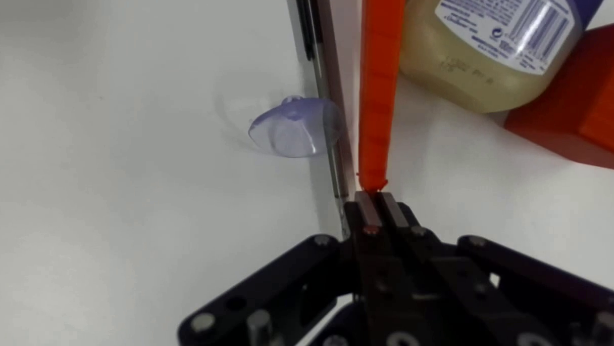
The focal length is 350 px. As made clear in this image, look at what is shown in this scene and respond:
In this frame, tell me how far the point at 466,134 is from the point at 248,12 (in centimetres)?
13.1

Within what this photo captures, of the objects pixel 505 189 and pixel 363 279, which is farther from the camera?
pixel 505 189

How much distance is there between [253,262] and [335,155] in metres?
0.08

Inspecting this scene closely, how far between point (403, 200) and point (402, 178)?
0.042 ft

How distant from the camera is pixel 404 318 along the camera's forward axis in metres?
0.08

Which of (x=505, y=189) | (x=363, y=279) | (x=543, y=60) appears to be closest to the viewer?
(x=363, y=279)

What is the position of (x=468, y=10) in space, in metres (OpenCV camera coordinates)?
(0.063, -0.063, 0.135)

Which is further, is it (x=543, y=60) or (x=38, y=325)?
(x=38, y=325)

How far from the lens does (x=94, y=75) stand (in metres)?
0.18

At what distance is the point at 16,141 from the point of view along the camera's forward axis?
7.14 inches

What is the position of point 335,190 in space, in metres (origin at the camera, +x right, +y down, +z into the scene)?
(0.016, 0.010, 0.191)

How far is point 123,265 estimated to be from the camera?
197 mm

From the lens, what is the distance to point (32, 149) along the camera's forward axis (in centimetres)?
18.2

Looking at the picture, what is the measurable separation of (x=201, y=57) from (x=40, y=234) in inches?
5.24

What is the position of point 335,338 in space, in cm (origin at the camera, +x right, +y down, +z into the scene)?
(0.6, 3.7, 7.8)

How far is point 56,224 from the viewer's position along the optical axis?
191 millimetres

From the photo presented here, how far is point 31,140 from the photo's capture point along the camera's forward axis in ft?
0.59

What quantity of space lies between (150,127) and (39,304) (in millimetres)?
124

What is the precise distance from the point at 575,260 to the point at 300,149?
175 millimetres

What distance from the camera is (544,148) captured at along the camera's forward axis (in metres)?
0.19

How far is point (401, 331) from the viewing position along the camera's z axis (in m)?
0.07

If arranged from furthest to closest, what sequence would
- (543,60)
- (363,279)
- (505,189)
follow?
(505,189)
(543,60)
(363,279)

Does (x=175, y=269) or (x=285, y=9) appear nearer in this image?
(x=285, y=9)
